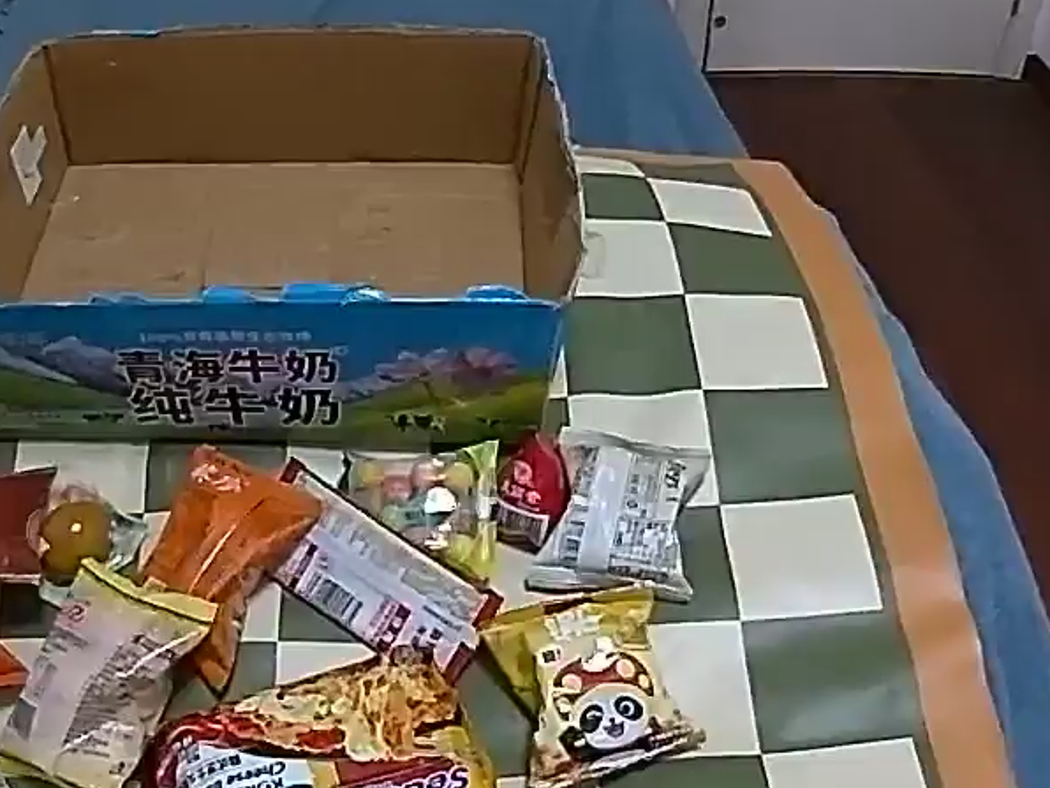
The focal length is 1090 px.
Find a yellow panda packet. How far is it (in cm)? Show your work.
Location: (580, 656)
Opposite edges: (565, 600), (619, 773)
Size in the image = √((619 − 565)² + (773 − 600)²) = 181 px
Real size ≈ 8.4 cm
Depth = focal length × real size / size in the image = 1090 × 8.4 / 181 = 50.6 cm
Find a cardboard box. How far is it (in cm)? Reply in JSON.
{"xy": [198, 235], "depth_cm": 67.1}
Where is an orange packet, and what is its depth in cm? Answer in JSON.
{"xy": [236, 520], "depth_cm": 52.8}
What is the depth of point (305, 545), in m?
0.53
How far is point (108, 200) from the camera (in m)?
0.69
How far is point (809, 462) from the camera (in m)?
0.57
